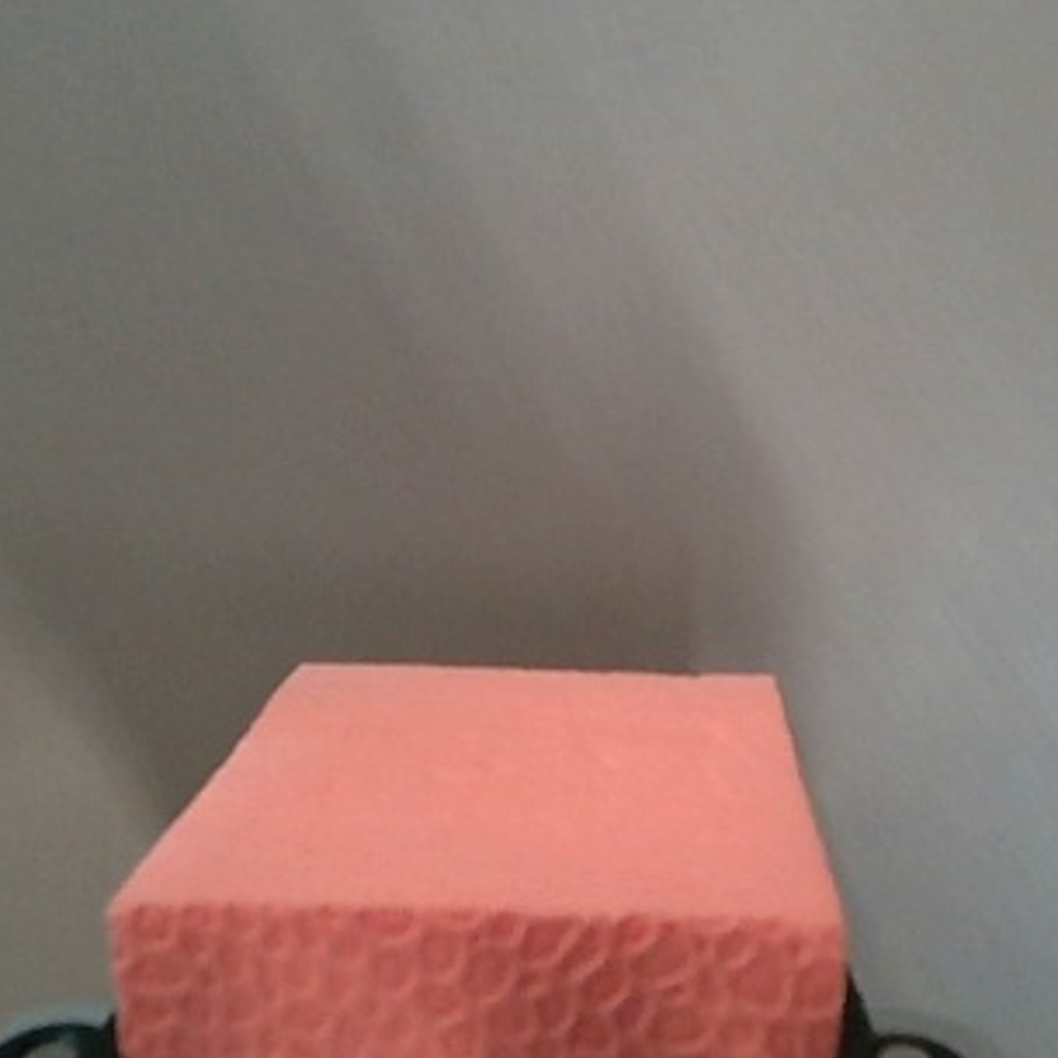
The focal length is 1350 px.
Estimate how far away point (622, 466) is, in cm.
18.3
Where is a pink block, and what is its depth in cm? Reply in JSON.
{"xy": [476, 962], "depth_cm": 10.6}
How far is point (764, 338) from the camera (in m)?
0.180
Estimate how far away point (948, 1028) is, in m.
0.191
